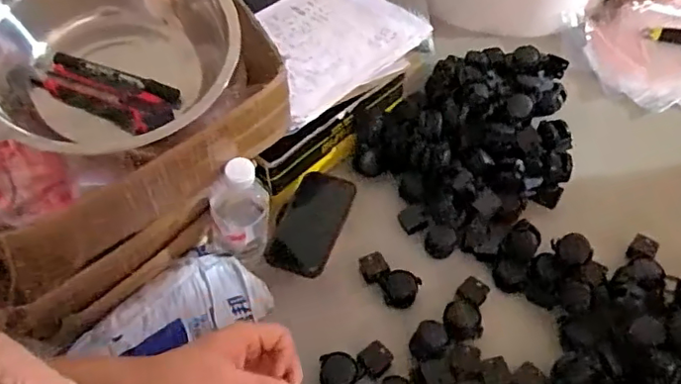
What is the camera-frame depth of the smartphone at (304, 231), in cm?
80.0
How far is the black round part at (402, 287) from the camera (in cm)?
75.4
